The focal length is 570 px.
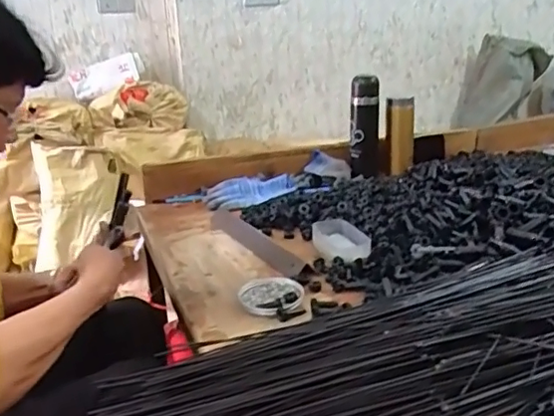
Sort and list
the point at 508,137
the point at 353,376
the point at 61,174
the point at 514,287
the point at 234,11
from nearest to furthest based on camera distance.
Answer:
the point at 353,376, the point at 514,287, the point at 508,137, the point at 61,174, the point at 234,11

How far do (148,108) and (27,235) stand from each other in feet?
2.273

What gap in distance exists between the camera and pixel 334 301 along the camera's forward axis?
781mm

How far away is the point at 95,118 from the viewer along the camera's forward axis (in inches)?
84.97

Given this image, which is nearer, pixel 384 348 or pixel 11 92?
pixel 384 348

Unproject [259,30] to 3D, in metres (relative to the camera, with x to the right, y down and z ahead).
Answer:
(-0.078, -0.798, 2.572)

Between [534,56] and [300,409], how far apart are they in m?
2.570

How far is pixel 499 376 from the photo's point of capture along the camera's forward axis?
56.2cm

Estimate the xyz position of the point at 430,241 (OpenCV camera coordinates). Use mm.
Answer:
(233, 51, 873)

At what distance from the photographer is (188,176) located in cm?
121.7

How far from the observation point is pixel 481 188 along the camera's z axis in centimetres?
106.4

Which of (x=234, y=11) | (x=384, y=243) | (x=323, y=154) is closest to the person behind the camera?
(x=384, y=243)

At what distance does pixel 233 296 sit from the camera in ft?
2.648

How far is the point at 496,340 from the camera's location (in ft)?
1.906

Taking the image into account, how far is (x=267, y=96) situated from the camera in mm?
2733

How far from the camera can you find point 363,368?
0.569m

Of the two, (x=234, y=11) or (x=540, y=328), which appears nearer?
(x=540, y=328)

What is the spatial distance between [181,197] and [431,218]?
52.9cm

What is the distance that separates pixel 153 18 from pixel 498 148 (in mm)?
1874

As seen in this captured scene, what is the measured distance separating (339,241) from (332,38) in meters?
1.863

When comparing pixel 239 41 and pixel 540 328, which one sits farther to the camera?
pixel 239 41

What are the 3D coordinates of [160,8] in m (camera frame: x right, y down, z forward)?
(-0.542, -0.932, 2.668)

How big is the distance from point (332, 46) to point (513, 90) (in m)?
0.887
